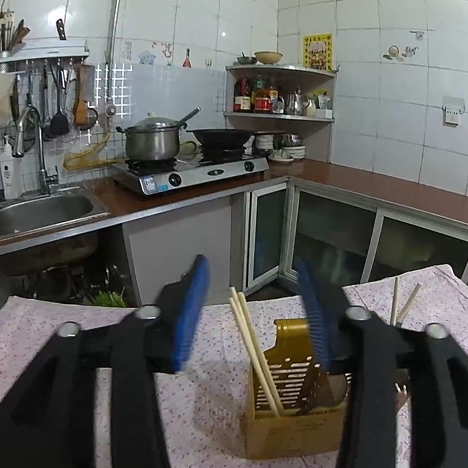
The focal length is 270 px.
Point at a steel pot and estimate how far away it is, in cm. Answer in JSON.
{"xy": [154, 137], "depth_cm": 105.2}
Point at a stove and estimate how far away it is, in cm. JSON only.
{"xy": [147, 179], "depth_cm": 95.8}
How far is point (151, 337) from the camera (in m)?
0.070
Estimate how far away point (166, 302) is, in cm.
8.6
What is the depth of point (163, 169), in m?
1.057
